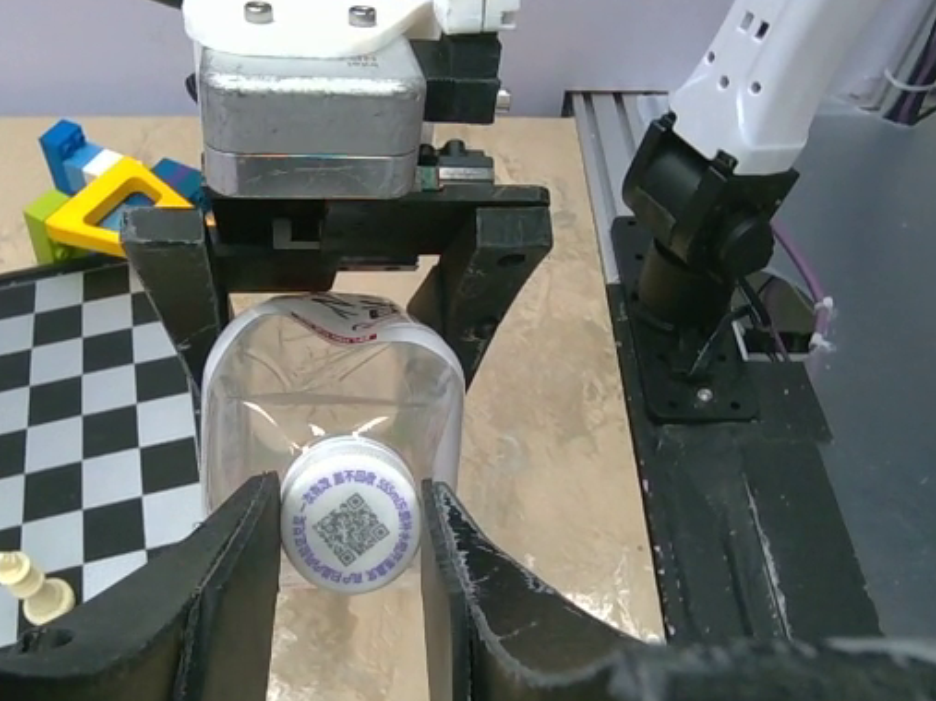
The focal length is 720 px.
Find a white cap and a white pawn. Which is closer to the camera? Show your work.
White cap: pixel (349, 493), depth ~ 14.1 cm
White pawn: pixel (47, 596), depth ~ 37.3 cm
Compare the depths: 14.1 < 37.3
Closer to the camera: white cap
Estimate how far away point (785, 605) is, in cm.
39.0
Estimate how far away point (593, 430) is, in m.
0.47
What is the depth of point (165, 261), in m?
0.18
